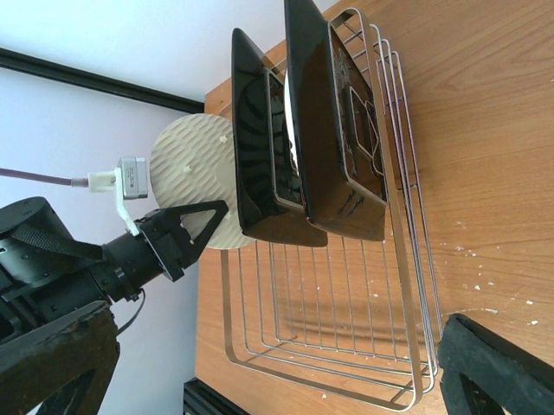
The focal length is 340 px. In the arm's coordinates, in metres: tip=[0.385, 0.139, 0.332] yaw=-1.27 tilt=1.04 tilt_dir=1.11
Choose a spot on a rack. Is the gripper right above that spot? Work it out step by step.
Rack: pixel (339, 319)
Where the gripper would land: right of the picture
Offset right in the picture ~ -0.264 m
Offset up in the picture ~ -0.070 m
Picture right, in the arm's axes = (cos(yaw), sin(yaw)) = (cos(-1.27), sin(-1.27)) = (0.296, -0.955)
Picture up, in the arm's axes = (-sin(yaw), cos(yaw)) = (0.955, 0.296)
Move = offset right * picture right + offset up * picture up = -0.264 * (0.296, -0.955) + (-0.070) * (0.955, 0.296) = (-0.145, 0.231) m
Goal = tip + move = (0.385, 0.139) + (-0.145, 0.231) = (0.240, 0.370) m
Distance to move = sqrt((-0.145)**2 + 0.231**2) = 0.273 m
Lined up (within 0.02 m)? 0.273 >= 0.02, so no
